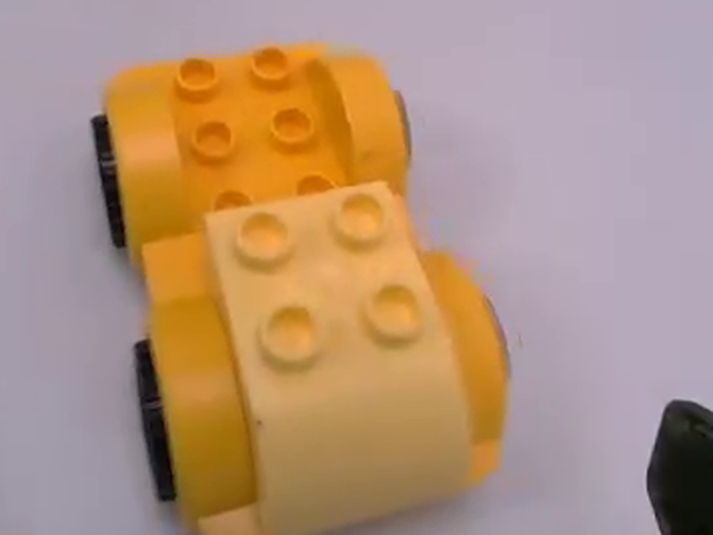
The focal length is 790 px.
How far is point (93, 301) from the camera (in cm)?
15.9
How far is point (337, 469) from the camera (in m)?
0.11
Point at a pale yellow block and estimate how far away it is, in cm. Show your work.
Location: (339, 339)
Opposite edges: (314, 195), (371, 517)
Size in the image = sqrt((371 - 314)^2 + (517 - 195)^2) = 327 px
True size ≈ 5.0 cm
Depth = focal length * true size / size in the image = 790 * 5.0 / 327 = 12.1 cm
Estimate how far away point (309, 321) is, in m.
0.12
